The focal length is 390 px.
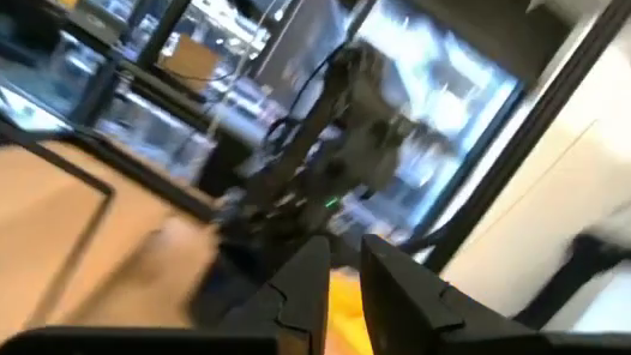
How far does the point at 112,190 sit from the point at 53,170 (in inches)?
14.19

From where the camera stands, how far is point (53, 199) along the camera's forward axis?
1.345 feet

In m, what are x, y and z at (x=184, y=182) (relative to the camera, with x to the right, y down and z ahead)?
(-0.288, 0.012, 0.839)

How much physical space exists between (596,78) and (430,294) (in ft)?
12.775

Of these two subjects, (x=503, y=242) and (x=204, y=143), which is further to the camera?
(x=503, y=242)

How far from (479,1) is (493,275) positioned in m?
2.305

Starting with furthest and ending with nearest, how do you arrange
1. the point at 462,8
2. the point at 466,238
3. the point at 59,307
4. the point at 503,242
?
the point at 503,242 → the point at 462,8 → the point at 466,238 → the point at 59,307

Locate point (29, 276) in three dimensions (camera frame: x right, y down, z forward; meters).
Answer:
(-0.224, 0.077, 0.290)

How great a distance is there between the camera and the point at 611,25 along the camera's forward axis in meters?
0.764

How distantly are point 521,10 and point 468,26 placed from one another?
416mm

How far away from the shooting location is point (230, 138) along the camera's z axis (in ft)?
3.699

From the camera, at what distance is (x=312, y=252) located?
89 mm

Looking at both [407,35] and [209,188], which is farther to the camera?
[407,35]

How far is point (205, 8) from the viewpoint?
2.562m

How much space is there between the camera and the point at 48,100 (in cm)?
294.7

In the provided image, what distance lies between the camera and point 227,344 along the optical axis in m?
0.034

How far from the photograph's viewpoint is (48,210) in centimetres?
38.6

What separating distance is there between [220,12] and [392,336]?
2.822 m

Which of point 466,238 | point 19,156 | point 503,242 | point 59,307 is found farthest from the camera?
point 503,242

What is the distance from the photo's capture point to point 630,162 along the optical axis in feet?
10.160

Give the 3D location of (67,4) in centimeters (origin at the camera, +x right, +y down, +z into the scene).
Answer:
(-115.4, -80.7, 175.8)

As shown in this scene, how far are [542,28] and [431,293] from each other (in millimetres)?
3659
